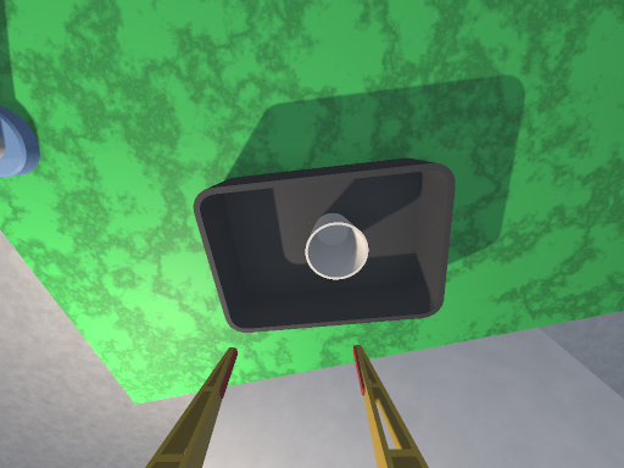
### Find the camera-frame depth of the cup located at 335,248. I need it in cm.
36.4 centimeters.

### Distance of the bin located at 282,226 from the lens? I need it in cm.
36.5 centimeters.

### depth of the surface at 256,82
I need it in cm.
30.0 centimeters.

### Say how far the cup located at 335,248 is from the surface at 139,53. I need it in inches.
13.6 inches.

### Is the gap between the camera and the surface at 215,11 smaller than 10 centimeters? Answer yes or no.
No.

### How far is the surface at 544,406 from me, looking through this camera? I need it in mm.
524 millimeters.

